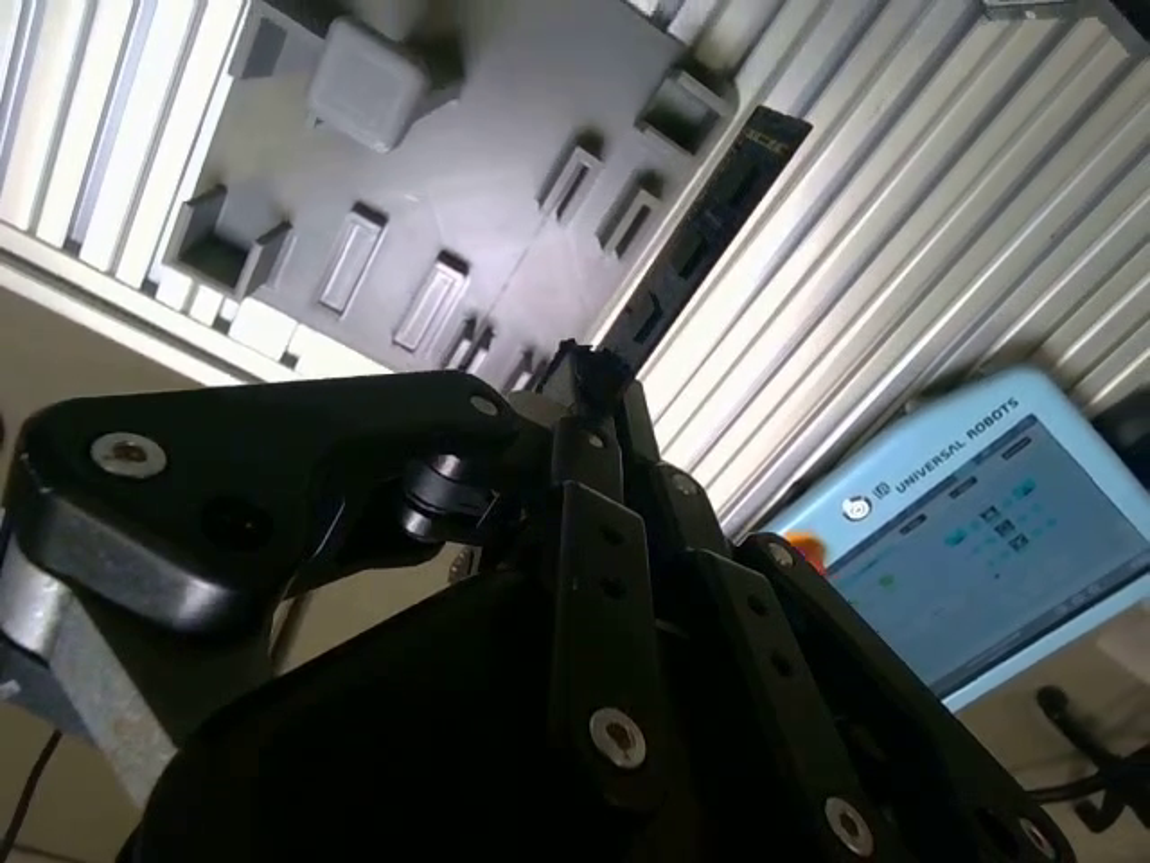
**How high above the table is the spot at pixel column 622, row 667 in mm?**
Approximately 315 millimeters

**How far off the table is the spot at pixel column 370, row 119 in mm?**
Approximately 136 millimeters

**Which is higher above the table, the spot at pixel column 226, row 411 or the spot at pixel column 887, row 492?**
The spot at pixel column 226, row 411

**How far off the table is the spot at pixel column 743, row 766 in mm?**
Approximately 321 millimeters

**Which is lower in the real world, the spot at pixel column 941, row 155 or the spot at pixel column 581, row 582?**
The spot at pixel column 941, row 155

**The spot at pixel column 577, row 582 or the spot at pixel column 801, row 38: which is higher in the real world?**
The spot at pixel column 577, row 582

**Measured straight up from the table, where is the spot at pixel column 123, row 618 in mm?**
Approximately 315 millimeters

